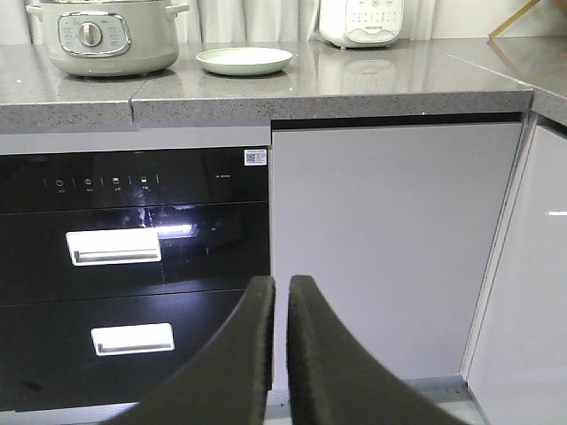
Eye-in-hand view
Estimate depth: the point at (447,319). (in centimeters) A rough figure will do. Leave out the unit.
102
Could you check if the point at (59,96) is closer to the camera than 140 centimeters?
yes
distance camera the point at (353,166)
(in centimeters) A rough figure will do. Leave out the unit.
83
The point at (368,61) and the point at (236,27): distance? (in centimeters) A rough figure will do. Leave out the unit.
46
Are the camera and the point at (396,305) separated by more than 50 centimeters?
yes
